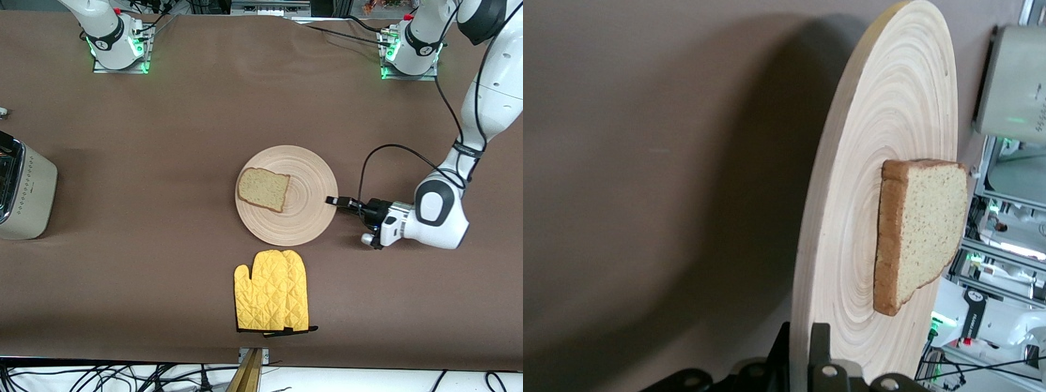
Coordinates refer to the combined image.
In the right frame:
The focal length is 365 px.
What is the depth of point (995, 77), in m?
0.798
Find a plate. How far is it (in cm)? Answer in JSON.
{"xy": [871, 166], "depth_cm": 23.5}
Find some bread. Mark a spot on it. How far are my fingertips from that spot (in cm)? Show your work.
Where the fingertips would meet: at (803, 344), depth ≈ 16.4 cm
Bread: at (921, 231), depth ≈ 28.4 cm
Forward = object depth - fingertip depth = 28.4 - 16.4 = 12.0 cm
Right of the fingertips ≈ 8.5 cm
Down from the fingertips ≈ -4.3 cm
Straight-line distance = √(forward² + right² + down²) = √(12.0² + 8.5² + (-4.3)²) = 15.3 cm
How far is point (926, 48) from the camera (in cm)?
23.4
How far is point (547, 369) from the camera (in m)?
0.116
